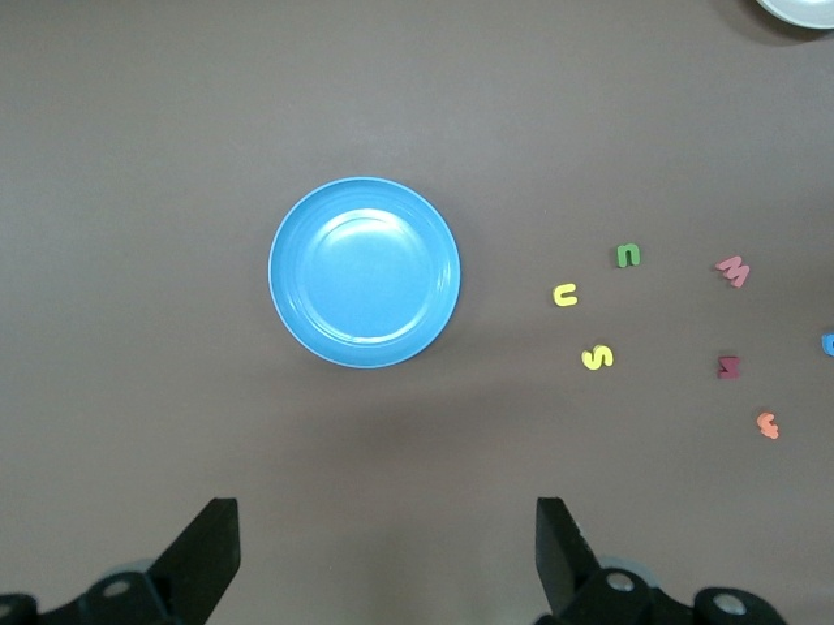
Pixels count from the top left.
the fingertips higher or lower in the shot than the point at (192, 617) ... higher
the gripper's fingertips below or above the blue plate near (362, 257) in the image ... below
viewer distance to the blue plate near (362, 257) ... 53.6 cm
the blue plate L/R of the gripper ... left
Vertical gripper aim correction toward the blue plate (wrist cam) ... up
